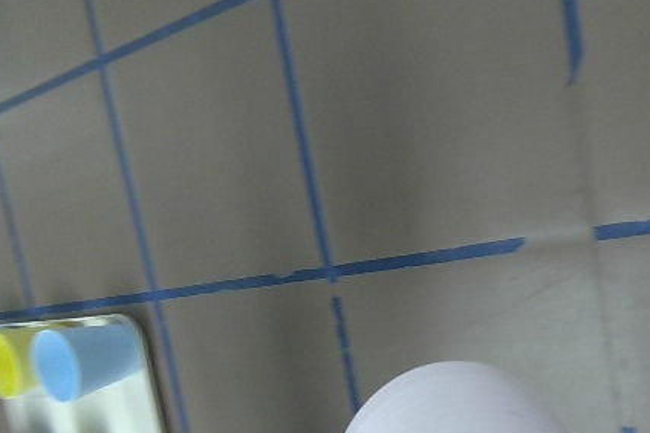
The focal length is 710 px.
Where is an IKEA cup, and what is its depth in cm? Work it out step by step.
Pixel: (78, 360)
Edges: (84, 326), (91, 393)
Span in pixels = √((91 - 84)² + (393 - 326)²) = 67 px
Physical span ≈ 6.9 cm
Distance from the camera = focal length × physical span / span in pixels = 710 × 6.9 / 67 = 73.1 cm
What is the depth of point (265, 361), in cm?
67.7
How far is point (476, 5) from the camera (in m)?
0.494
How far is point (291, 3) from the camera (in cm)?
57.6
